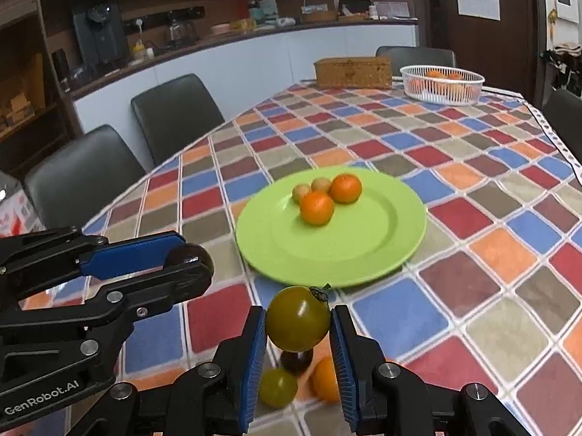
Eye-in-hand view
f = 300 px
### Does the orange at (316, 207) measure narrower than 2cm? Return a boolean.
False

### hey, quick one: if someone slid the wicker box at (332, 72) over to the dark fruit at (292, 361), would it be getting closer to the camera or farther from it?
Closer.

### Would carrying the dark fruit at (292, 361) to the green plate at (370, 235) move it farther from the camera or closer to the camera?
Farther.

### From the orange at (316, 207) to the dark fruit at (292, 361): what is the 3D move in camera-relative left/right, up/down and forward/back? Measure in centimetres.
Left by 2.5cm, then down by 12.6cm, then back by 13.1cm.

